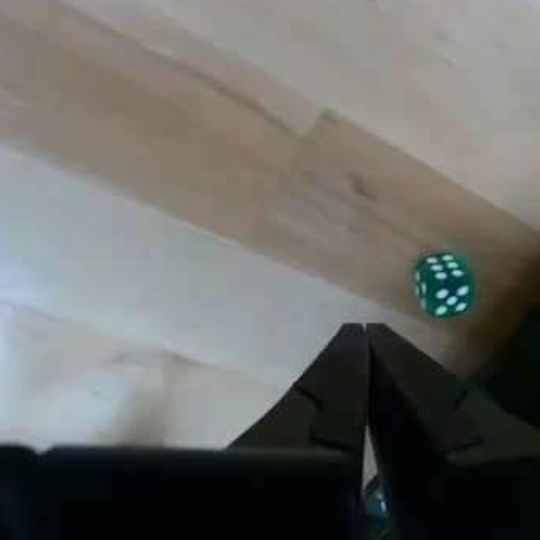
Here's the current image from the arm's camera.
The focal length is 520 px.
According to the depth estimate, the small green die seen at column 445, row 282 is 15.1 cm from the camera.
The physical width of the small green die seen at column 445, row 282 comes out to 1.7 cm.
